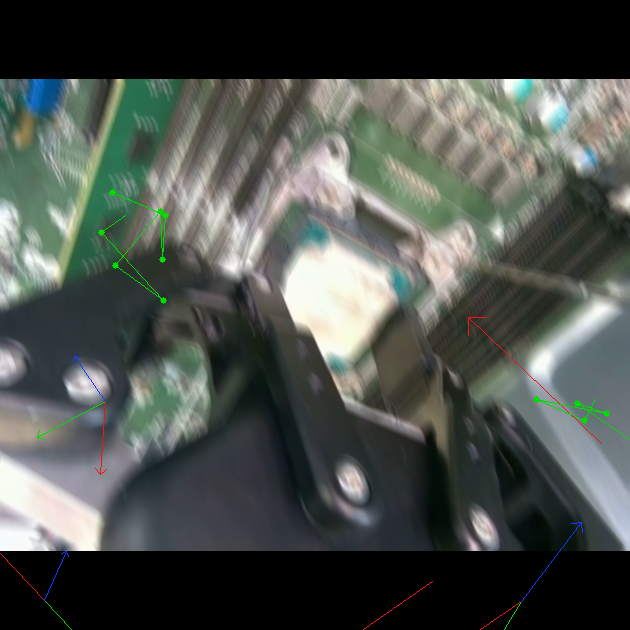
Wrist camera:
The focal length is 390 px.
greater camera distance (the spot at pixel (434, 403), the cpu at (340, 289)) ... the cpu at (340, 289)
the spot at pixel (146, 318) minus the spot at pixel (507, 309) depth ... -2.8 inches
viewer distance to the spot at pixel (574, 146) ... 4.9 inches
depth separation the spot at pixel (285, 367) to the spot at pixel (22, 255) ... 3.0 inches
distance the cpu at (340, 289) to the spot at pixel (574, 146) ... 3.5 inches
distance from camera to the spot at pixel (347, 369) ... 6.9 inches
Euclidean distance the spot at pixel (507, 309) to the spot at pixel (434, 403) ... 3.0 inches
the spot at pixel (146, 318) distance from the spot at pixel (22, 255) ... 4.2 inches
